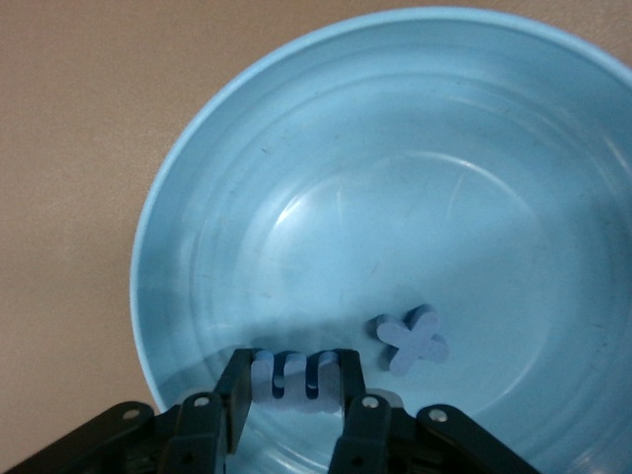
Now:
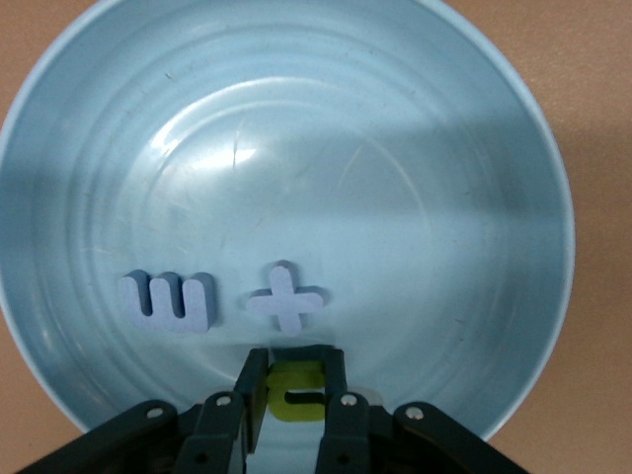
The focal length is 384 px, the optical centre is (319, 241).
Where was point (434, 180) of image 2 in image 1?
[544, 190]
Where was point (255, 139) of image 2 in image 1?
[357, 190]
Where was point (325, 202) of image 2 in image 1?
[435, 236]
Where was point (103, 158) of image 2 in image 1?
[215, 239]
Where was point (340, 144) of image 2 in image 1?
[440, 176]
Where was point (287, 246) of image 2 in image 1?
[405, 285]
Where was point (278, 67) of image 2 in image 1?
[368, 118]
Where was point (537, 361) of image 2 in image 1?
out of view
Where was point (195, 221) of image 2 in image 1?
[310, 280]
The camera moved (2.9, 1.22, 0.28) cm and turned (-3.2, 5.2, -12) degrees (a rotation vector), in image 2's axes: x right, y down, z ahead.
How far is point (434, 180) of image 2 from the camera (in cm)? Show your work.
Same point in image 1: (544, 190)
Lens distortion: small
Corrected for the turn = (544, 190) rotated by (3.2, -5.2, 12) degrees = (508, 214)
Disparity in x = 508 − 434 = 74 px
Pixels from centre = 508 − 319 = 189 px
Depth = (focal length × move right − pixels from centre × move ahead) ÷ disparity = (384 × 2.9 − 189 × 0.28) ÷ 74 = (1113.6 − 52.92) ÷ 74 = 1060.68 ÷ 74 = 14.3 cm
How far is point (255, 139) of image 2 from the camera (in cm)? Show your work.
Same point in image 1: (357, 190)
Lens distortion: small
Corrected for the turn = (357, 190) rotated by (3.2, -5.2, 12) degrees = (334, 174)
Disparity in x = 334 − 255 = 79 px
Pixels from centre = 334 − 319 = 15 px
Depth = (focal length × move right − pixels from centre × move ahead) ÷ disparity = (384 × 2.9 − 15 × 0.28) ÷ 79 = (1113.6 − 4.2) ÷ 79 = 1109.4 ÷ 79 = 14.0 cm
